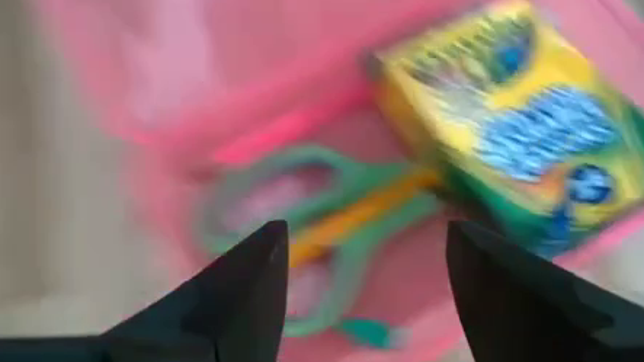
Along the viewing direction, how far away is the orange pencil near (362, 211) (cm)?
Approximately 20.1 cm.
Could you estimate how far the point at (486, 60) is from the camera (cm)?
Approximately 18.3 cm.
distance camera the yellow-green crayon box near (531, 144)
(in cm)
Approximately 16.8 cm.
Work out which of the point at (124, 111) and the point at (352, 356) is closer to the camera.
The point at (352, 356).
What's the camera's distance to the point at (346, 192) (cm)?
Approximately 20.4 cm.
